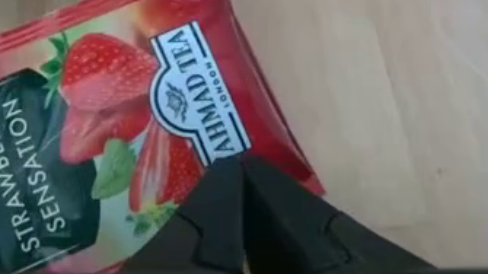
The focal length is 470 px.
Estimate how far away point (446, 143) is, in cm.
10.5
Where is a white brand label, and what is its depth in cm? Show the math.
Position in the image: (195, 118)
Edge pixels: (153, 113), (224, 83)
Size in the image = √((224 - 153)² + (113 - 83)²) = 77 px
Physical size ≈ 1.7 cm
Distance = focal length · physical size / size in the image = 470 · 1.7 / 77 = 10.4 cm
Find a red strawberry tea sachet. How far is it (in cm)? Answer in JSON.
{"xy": [88, 131], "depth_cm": 10.4}
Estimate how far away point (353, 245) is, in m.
0.063
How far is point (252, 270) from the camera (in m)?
0.093
